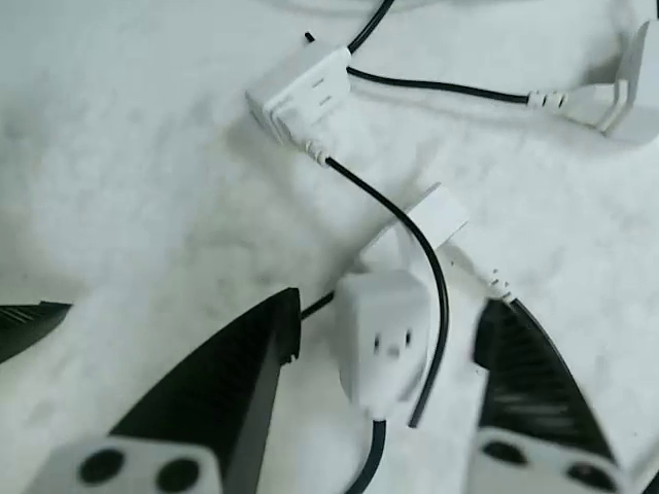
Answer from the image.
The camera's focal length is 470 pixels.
<question>Straight-line distance, pixel [514, 348] to pixel [38, 102] (inches)?</question>
<answer>12.4 inches</answer>
<question>What's the distance from my viewpoint to pixel [514, 348] (inches)?</question>
<answer>4.2 inches</answer>
<question>Give me the difference in range between pixel [25, 115] and pixel [235, 403], the first being farther. [inches]</question>
<answer>8.1 inches</answer>
